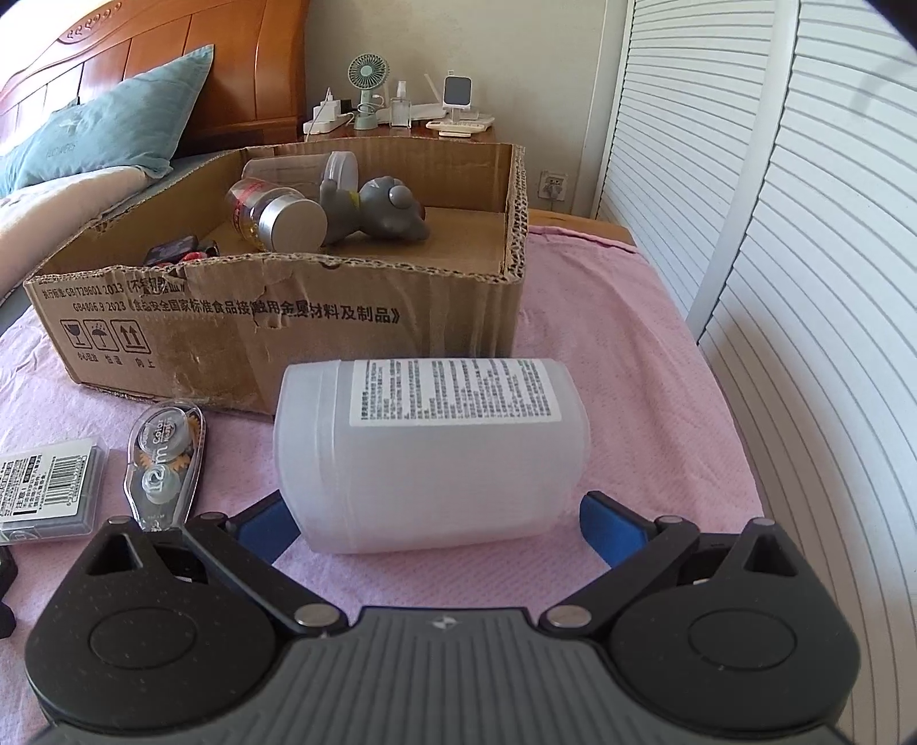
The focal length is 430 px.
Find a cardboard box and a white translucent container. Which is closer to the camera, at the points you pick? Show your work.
Cardboard box: pixel (287, 321), depth: about 13.8 cm
White translucent container: pixel (430, 453), depth: about 10.5 cm
Comparison: 10.5 < 13.8
Answer: white translucent container
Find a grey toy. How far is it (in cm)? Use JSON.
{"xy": [373, 212], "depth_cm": 25.5}
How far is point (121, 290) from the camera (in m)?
0.135
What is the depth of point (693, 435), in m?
0.180
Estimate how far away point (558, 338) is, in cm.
23.3
